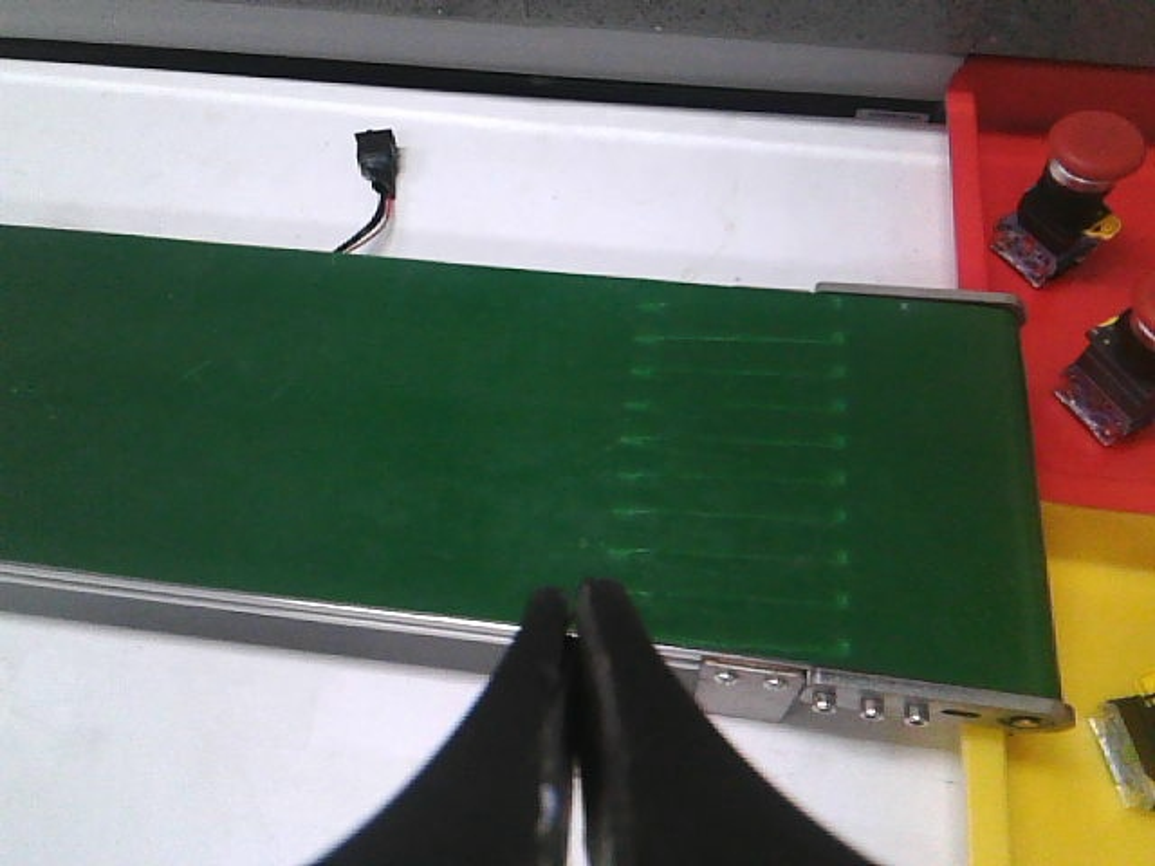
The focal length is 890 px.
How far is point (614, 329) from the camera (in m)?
0.348
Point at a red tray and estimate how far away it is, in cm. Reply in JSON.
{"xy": [1004, 103], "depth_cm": 45.7}
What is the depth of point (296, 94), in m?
0.527
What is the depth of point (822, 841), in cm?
6.3
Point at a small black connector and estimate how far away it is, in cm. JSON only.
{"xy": [379, 157], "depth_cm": 47.8}
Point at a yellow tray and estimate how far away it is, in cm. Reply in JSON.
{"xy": [1044, 807], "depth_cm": 31.7}
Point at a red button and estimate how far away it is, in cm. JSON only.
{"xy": [1096, 145], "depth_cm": 36.7}
